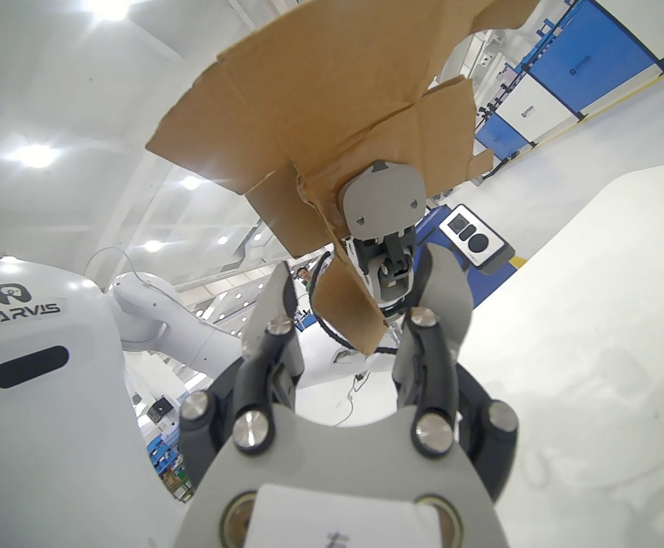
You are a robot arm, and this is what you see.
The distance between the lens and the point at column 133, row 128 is 3451mm.
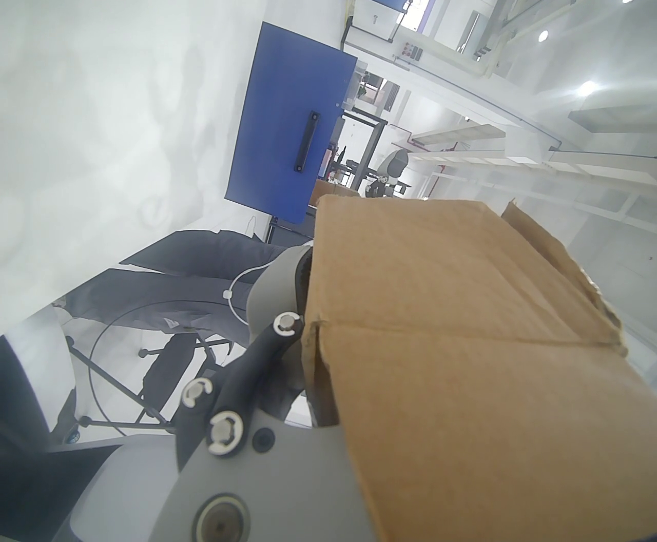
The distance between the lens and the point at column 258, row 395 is 70mm.
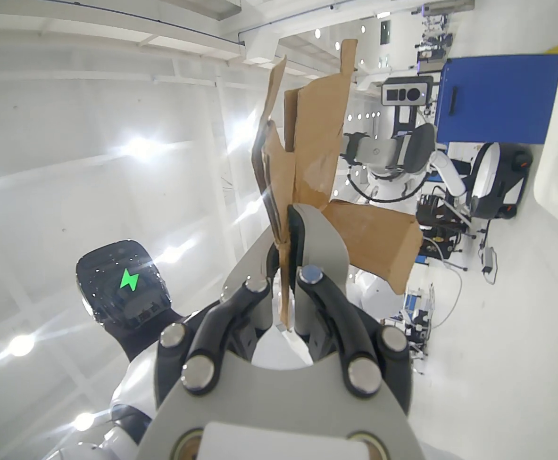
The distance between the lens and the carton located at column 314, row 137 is 121mm.
